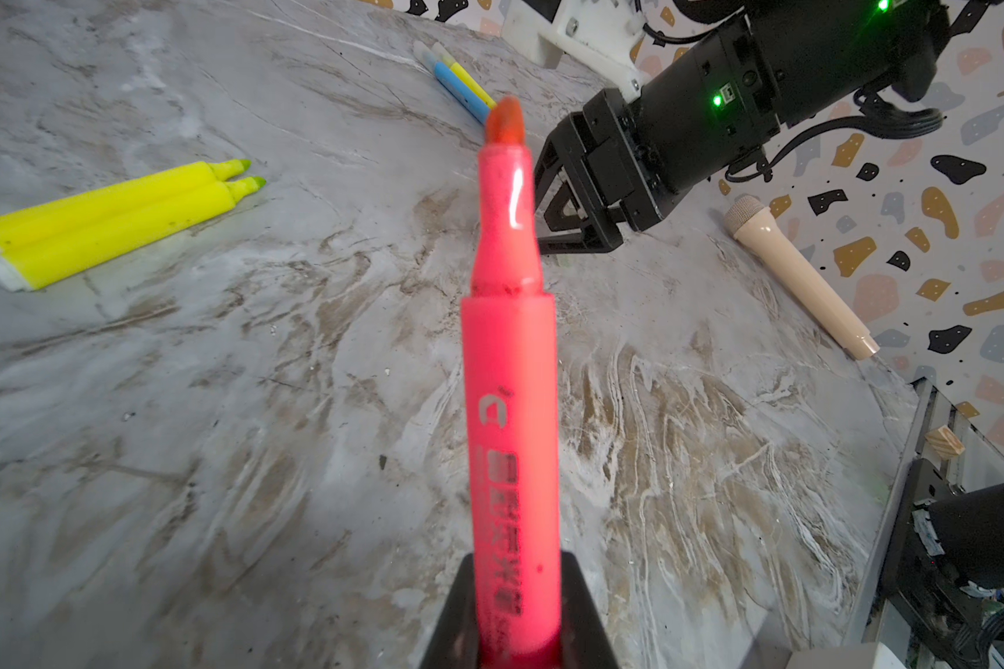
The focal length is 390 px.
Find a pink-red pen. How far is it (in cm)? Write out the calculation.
Location: (507, 308)
Edges: (465, 393), (556, 390)
Size in pixels = sqrt((556 - 465)**2 + (393 - 390)**2) = 91 px
Real size ~ 1.3 cm
Distance from the camera = focal length * real size / size in pixels = 390 * 1.3 / 91 = 5.6 cm
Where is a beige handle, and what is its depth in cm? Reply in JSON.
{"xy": [759, 232], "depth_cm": 49.6}
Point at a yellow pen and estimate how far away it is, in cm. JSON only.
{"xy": [64, 220], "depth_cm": 17.4}
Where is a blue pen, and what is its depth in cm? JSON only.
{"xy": [425, 56], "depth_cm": 42.0}
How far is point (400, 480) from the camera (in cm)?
18.9
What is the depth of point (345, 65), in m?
0.365
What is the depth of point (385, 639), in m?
0.154
